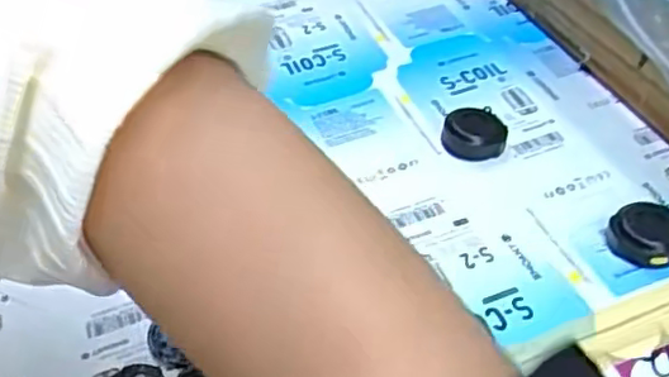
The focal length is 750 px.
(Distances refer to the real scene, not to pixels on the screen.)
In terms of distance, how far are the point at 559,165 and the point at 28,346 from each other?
25.0cm

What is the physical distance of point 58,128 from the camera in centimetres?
16.9

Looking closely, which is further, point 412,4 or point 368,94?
point 412,4

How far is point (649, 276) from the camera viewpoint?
315 mm

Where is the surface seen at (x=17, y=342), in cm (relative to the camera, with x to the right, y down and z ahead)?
(-12.8, 6.2, 30.6)

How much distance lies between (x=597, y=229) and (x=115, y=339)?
0.210 meters

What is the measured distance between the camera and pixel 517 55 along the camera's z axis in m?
0.426

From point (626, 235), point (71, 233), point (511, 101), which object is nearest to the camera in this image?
point (71, 233)

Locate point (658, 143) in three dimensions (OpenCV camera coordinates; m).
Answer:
(0.159, -0.022, 0.369)

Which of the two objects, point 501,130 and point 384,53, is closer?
point 501,130

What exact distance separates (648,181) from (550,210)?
52mm

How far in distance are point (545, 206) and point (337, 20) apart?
0.606ft

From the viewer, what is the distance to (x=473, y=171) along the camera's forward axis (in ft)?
1.201

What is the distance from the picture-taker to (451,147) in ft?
1.227

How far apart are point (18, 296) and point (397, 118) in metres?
0.201

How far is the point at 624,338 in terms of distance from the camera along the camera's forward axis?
29.5 cm

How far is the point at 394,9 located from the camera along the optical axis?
0.467m

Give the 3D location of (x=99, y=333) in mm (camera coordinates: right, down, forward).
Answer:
(-95, 59, 306)

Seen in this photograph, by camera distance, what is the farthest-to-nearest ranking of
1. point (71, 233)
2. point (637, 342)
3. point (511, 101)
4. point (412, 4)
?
1. point (412, 4)
2. point (511, 101)
3. point (637, 342)
4. point (71, 233)

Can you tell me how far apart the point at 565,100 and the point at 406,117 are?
86 mm

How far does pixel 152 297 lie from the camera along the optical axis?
16.6 centimetres

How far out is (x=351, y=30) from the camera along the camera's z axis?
45.2 centimetres

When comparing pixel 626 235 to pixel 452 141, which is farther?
pixel 452 141
